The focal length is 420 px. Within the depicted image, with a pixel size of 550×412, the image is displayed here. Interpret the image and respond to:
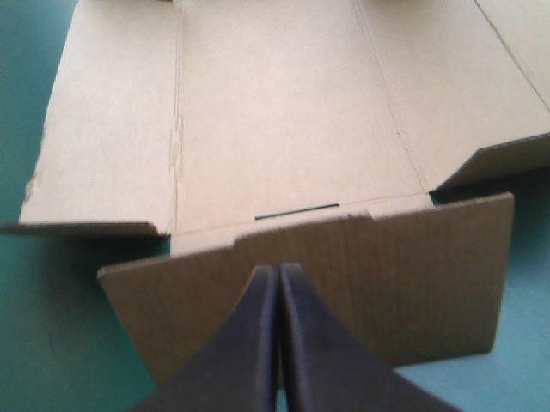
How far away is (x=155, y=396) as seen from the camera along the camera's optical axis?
0.06m

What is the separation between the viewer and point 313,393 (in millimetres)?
61

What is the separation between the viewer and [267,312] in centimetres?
9.0

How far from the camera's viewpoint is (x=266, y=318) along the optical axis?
0.09 metres

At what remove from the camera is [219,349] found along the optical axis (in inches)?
3.00

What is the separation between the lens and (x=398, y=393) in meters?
0.06

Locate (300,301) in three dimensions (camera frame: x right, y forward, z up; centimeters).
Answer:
(0.6, 9.3, -2.6)

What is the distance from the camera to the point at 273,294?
98 millimetres

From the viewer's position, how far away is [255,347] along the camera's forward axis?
77mm

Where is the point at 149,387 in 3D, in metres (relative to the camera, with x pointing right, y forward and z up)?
(-0.067, 0.235, -0.111)

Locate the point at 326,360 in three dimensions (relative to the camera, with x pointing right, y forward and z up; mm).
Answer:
(9, 72, -30)

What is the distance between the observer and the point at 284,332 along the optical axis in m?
0.09
